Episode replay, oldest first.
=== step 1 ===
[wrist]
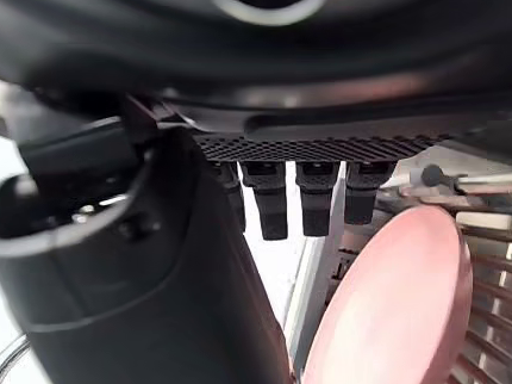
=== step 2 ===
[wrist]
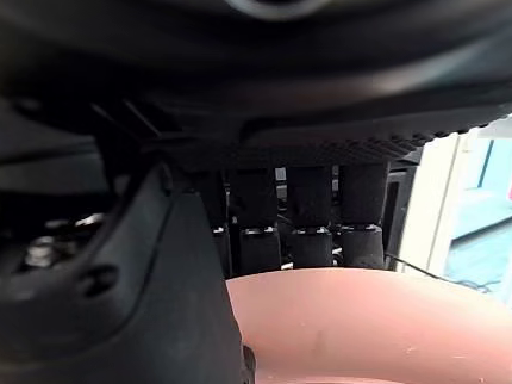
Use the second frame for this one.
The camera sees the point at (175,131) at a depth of 6.8cm.
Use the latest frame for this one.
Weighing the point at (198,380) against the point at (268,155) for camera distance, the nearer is the point at (198,380).
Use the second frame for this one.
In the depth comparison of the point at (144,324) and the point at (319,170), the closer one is the point at (144,324).
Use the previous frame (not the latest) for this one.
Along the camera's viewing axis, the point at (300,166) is 14.3cm out.
